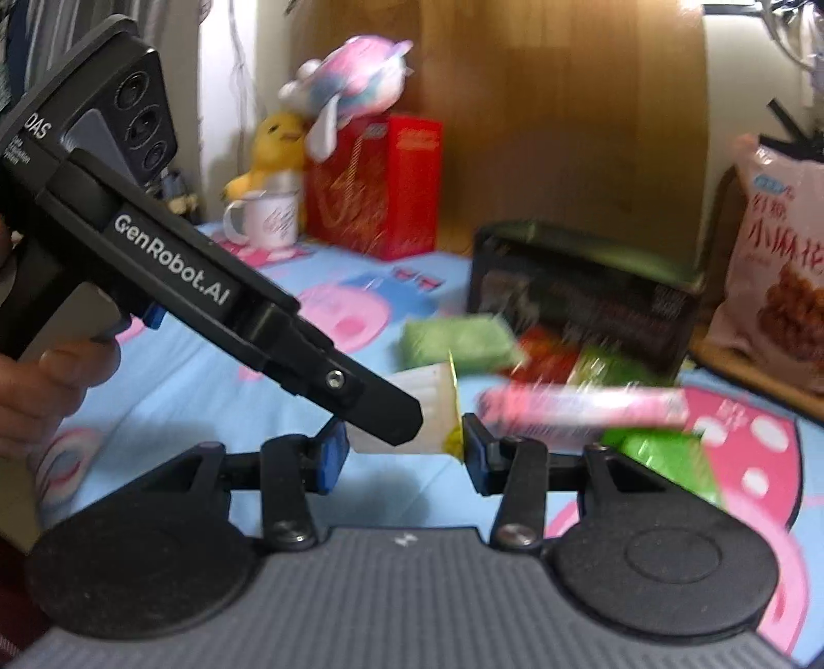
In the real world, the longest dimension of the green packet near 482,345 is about 8.4 cm.
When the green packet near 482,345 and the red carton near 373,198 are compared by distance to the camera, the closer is the green packet.
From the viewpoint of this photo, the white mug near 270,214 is 51.9 cm away.
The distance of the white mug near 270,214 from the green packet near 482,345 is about 39.7 cm.
